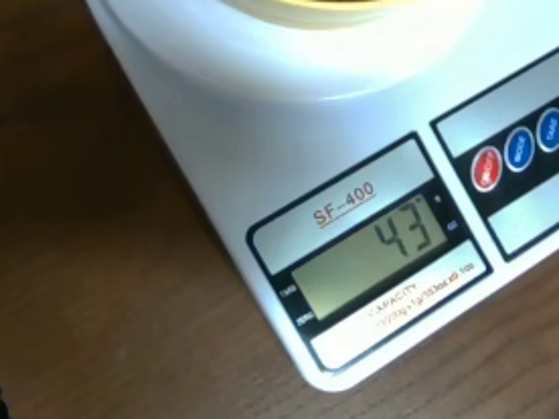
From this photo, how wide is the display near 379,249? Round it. Just about 0.02 m.
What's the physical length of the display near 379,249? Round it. Approximately 0.05 m.
